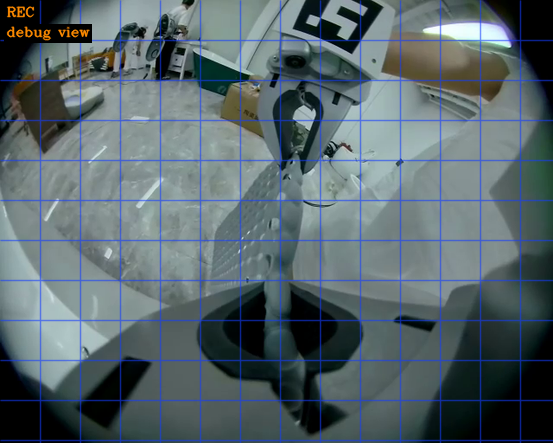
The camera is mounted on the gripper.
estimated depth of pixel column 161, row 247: 625mm
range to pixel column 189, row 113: 1181mm
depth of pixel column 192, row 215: 799mm
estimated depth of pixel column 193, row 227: 771mm
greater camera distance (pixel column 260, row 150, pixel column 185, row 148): Pixel column 260, row 150
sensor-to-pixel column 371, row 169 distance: 2088mm
